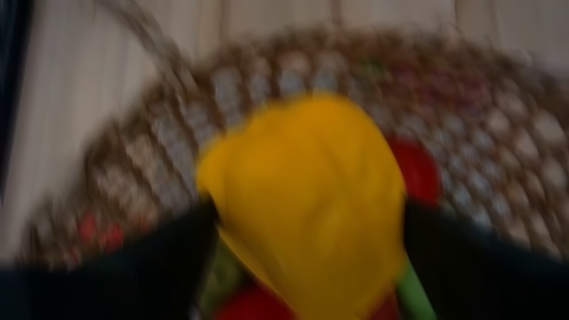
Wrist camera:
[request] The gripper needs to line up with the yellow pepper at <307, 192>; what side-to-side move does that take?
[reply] Left 0.004 meters
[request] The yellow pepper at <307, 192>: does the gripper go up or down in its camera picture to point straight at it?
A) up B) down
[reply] A) up
